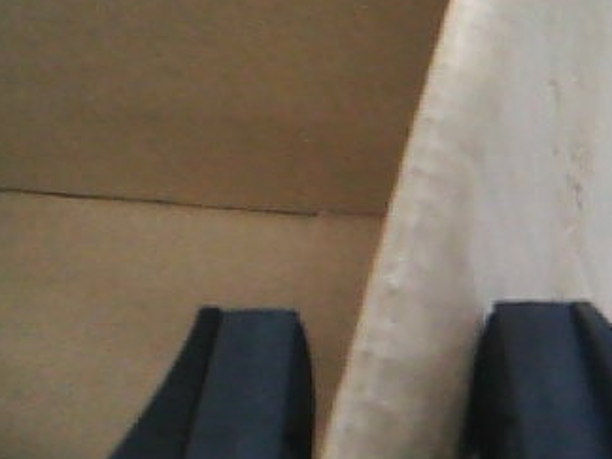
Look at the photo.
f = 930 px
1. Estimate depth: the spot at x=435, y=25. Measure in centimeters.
29.0
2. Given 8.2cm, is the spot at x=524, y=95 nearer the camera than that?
No
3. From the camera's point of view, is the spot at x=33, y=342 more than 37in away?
No
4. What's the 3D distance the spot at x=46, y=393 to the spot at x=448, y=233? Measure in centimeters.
32.8
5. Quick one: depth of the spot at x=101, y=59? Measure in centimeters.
34.1
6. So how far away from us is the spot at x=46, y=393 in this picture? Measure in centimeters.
40.3
